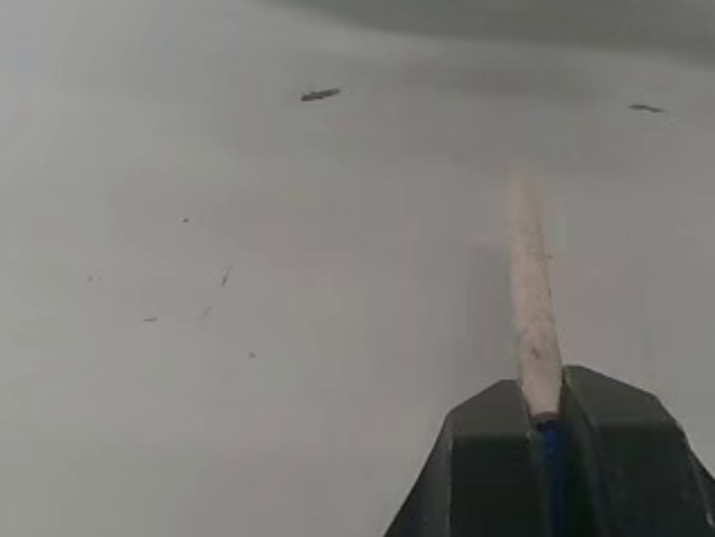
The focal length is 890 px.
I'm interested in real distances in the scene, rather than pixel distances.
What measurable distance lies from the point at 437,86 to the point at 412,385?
71mm

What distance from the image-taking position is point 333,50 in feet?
0.63

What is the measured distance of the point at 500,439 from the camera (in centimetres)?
7.5

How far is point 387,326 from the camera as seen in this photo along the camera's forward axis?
5.58 inches

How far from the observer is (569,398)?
0.08m

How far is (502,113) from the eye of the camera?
0.562 ft

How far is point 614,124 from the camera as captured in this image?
0.17 m

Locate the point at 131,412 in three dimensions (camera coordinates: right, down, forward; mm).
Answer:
(-34, 22, 140)

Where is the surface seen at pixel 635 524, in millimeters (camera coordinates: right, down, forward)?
(21, 19, 64)

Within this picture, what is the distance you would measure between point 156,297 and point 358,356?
38 mm

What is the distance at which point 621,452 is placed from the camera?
7.0 centimetres

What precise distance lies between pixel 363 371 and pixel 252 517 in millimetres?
27

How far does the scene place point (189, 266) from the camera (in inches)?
6.21

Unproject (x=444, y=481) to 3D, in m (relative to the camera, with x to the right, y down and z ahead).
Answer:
(0.007, 0.017, 0.071)

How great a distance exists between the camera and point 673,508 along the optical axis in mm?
65

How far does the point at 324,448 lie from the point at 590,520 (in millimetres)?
67
